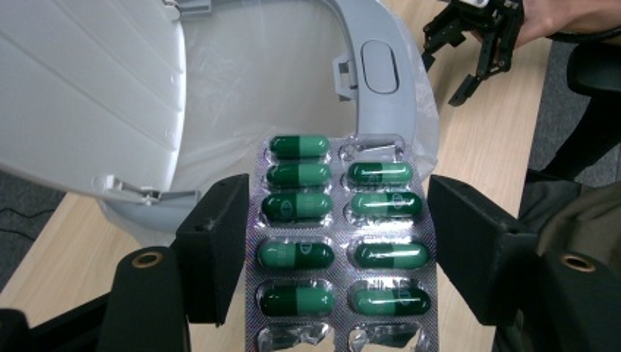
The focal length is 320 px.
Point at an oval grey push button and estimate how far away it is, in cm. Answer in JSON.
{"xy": [378, 59], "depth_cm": 20.1}
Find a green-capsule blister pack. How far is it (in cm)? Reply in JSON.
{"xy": [341, 291], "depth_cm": 8.0}
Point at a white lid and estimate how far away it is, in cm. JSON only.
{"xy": [94, 53], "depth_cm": 16.2}
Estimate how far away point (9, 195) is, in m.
1.22
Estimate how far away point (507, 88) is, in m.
0.46
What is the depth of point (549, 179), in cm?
57.0
